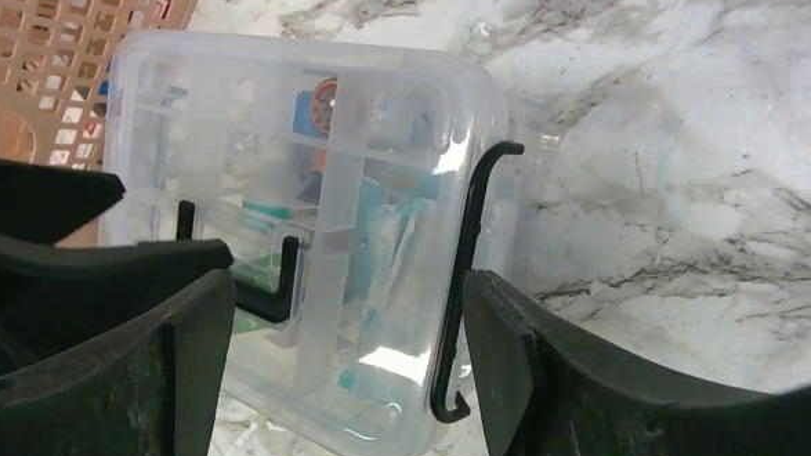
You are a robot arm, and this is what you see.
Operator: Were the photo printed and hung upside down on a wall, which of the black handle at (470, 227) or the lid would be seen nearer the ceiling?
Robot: the black handle
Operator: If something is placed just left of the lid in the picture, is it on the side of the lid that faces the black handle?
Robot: no
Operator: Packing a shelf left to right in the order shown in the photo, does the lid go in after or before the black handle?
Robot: before
